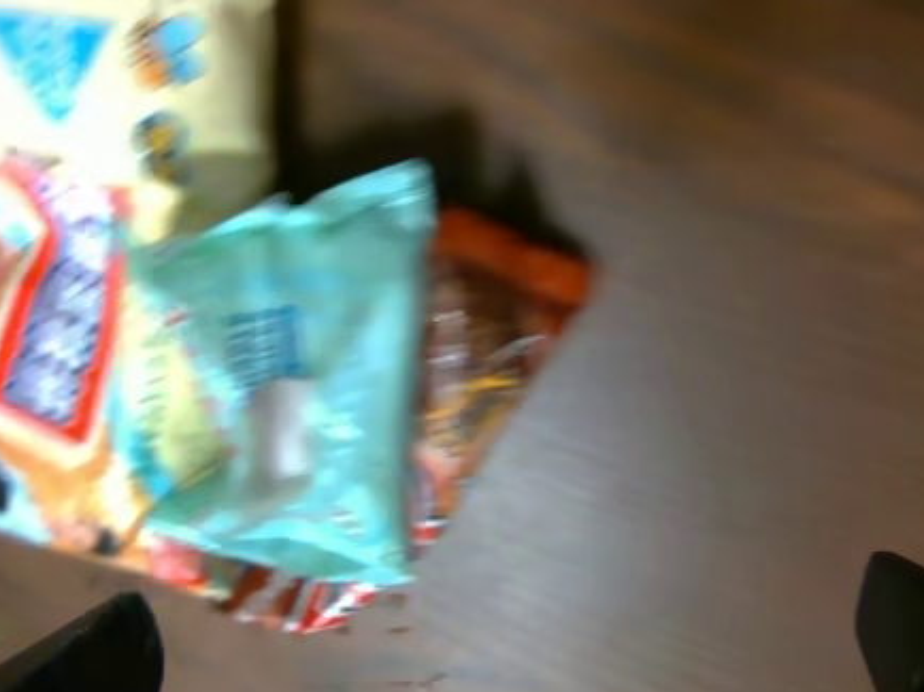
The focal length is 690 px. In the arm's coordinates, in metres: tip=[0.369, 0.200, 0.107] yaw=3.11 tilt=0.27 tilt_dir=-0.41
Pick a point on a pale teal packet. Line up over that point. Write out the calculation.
Pale teal packet: at (288, 290)
Where the gripper would land: (589, 376)
Gap right in the picture ~ -0.068 m
Gap up in the picture ~ 0.031 m
Picture right, in the arm's axes = (cos(yaw), sin(yaw)) = (cos(3.11), sin(3.11)) = (-1.000, 0.032)
Picture up, in the arm's axes = (-sin(yaw), cos(yaw)) = (-0.032, -1.000)
Move = gap right * picture right + gap up * picture up = -0.068 * (-1.000, 0.032) + 0.031 * (-0.032, -1.000) = (0.067, -0.033) m
New position = tip + move = (0.369, 0.200) + (0.067, -0.033) = (0.436, 0.167) m
Distance to move = sqrt(0.067**2 + (-0.033)**2) = 0.075 m
Lined up before moving (within 0.02 m)? 0.075 >= 0.02, so no
